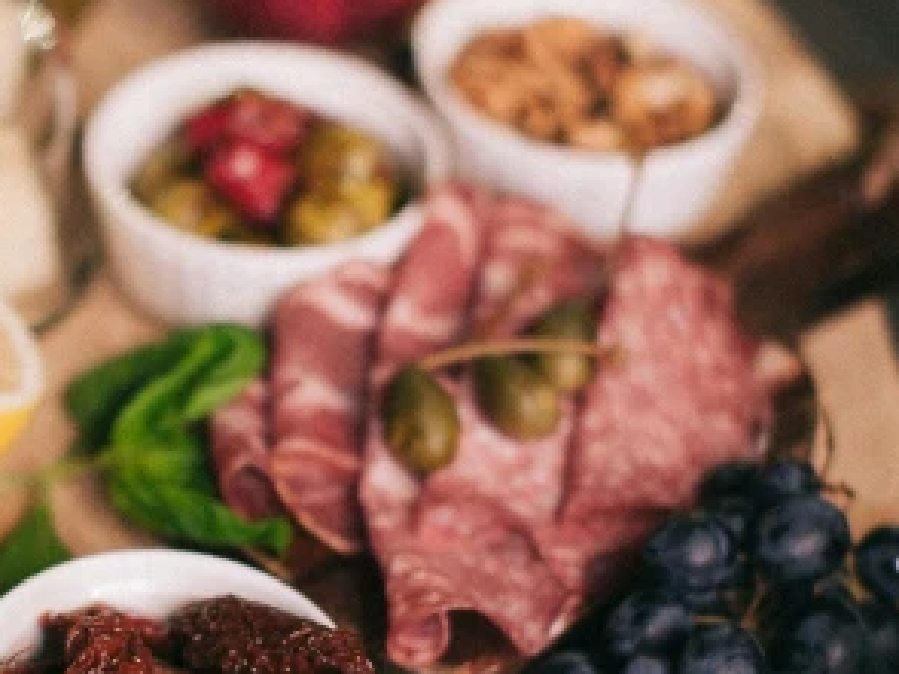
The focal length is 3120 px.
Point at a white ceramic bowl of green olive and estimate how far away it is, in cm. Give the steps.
Pixel: (284, 233)
Edges: (95, 211), (446, 135)
Apparent span = sqrt((446 - 95)^2 + (211 - 135)^2) = 359 px
Real span: about 9.0 cm
Depth = focal length * real span / apparent span = 3120 * 9.0 / 359 = 78.2 cm
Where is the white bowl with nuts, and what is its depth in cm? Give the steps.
Pixel: (589, 93)
Edges: (415, 25), (739, 150)
Apparent span = sqrt((739 - 415)^2 + (150 - 25)^2) = 347 px
Real span: about 9.1 cm
Depth = focal length * real span / apparent span = 3120 * 9.1 / 347 = 81.8 cm
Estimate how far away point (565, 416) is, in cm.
74.4
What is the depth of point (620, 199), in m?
0.800
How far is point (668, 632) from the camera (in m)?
0.688
